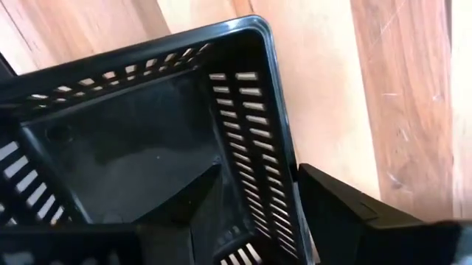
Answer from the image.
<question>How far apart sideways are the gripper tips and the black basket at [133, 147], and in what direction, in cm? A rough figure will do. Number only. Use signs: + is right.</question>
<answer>-7</answer>
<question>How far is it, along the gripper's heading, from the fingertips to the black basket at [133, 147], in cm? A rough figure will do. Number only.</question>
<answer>3</answer>
